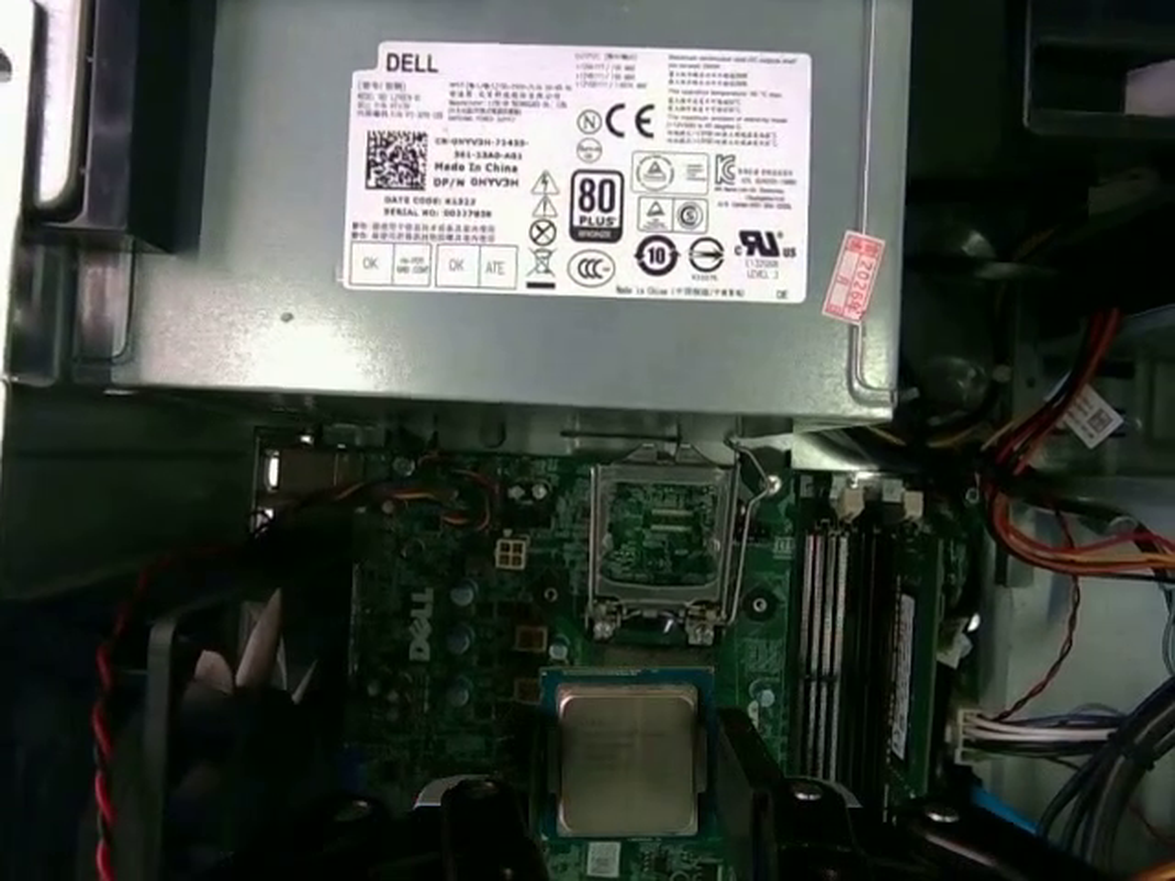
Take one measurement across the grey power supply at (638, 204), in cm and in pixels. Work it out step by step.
Physical size: about 11.7 cm
Edge pixels: (204, 188), (899, 215)
Size in the image = sqrt((899 - 204)^2 + (215 - 188)^2) = 696 px
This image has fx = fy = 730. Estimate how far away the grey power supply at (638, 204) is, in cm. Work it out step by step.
Distance = focal length * physical size / size in the image = 730 * 11.7 / 696 = 12.3 cm
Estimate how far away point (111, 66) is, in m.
0.110
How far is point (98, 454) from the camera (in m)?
0.149
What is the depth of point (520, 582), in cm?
26.1
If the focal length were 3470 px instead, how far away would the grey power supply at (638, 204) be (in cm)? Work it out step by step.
Distance = focal length * physical size / size in the image = 3470 * 11.7 / 696 = 58.3 cm
